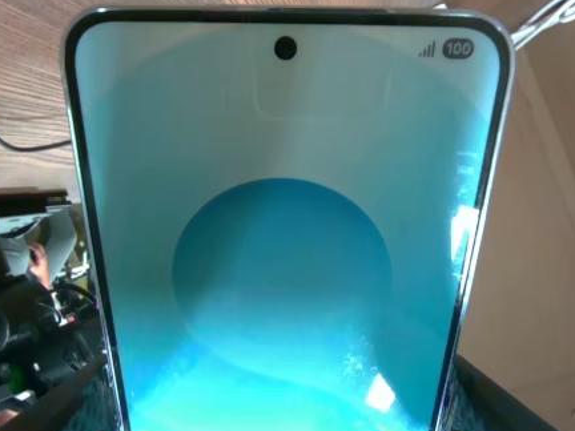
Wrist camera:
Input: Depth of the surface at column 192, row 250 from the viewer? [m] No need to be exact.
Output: ~0.08 m
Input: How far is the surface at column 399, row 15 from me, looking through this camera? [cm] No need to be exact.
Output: ~7 cm
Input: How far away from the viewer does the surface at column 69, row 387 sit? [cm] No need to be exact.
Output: ~7 cm
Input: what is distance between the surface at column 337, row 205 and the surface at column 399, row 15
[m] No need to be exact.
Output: ~0.03 m
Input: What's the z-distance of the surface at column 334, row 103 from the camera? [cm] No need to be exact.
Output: ~7 cm
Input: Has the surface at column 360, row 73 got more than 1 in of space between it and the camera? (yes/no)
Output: yes
